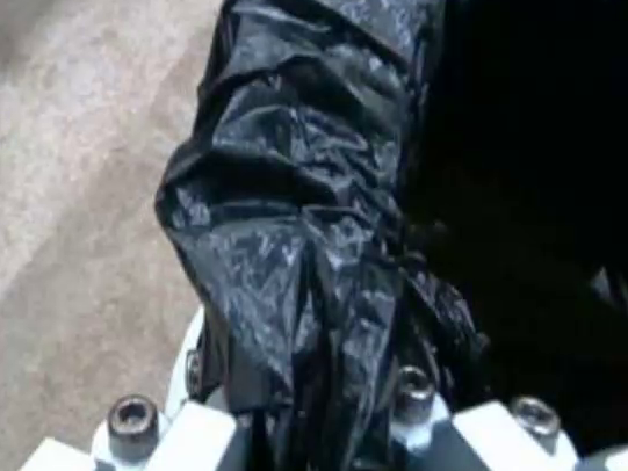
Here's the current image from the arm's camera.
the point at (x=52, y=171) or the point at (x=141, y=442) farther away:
the point at (x=52, y=171)
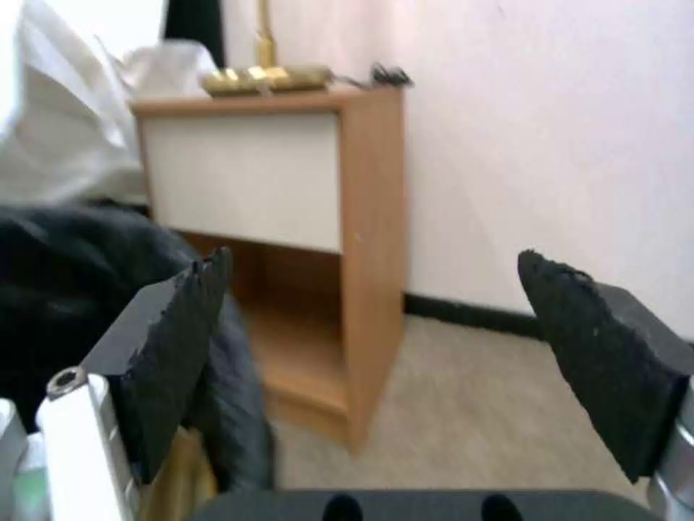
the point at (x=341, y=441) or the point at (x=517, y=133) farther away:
the point at (x=517, y=133)
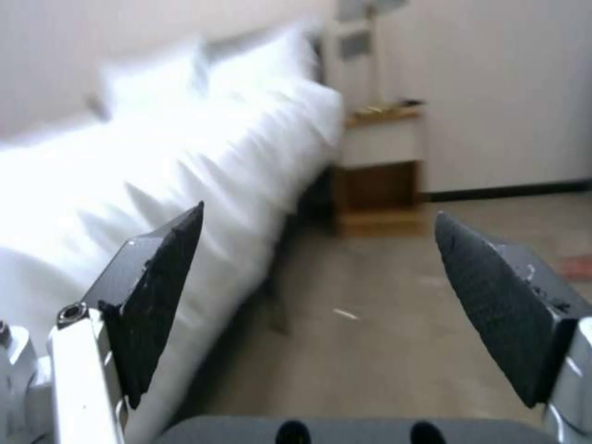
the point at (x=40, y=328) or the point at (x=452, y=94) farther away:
the point at (x=452, y=94)
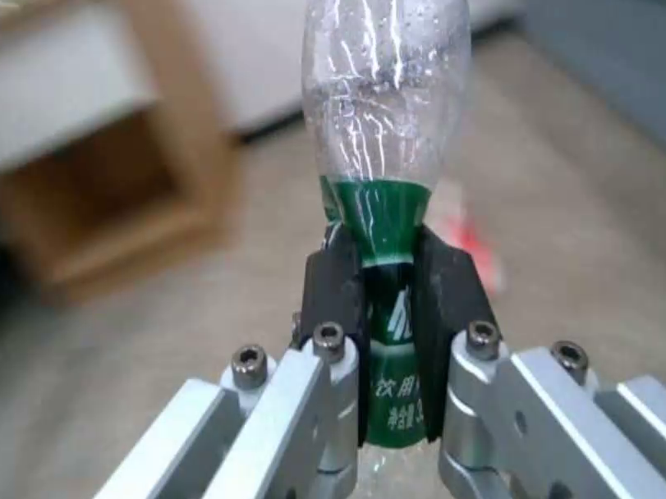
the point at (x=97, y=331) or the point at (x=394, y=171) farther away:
the point at (x=97, y=331)
